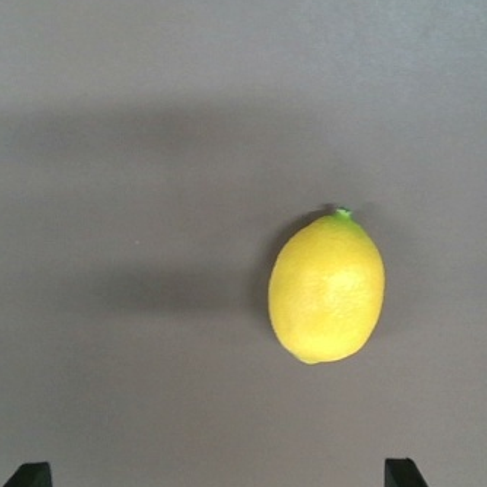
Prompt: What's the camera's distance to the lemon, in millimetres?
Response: Maybe 290 mm.

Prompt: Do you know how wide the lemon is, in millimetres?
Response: About 67 mm.

